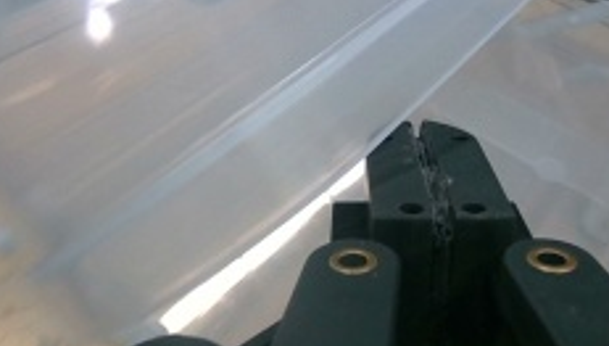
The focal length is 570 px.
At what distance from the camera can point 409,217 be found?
8.4 cm

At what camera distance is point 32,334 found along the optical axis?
0.322 metres

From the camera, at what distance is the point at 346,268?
78 millimetres

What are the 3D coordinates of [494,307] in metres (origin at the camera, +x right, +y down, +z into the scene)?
(0.028, 0.020, 0.080)

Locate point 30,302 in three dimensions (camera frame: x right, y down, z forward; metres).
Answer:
(-0.150, 0.072, 0.335)

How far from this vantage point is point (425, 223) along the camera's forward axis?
0.083m

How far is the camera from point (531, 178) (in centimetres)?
34.8

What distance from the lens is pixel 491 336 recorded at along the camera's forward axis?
0.081 m

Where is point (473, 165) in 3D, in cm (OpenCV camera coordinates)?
(2.9, -0.1, 9.7)

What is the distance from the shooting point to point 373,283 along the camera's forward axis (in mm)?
72

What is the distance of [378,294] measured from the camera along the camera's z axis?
70 mm

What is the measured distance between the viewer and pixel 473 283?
0.082 metres
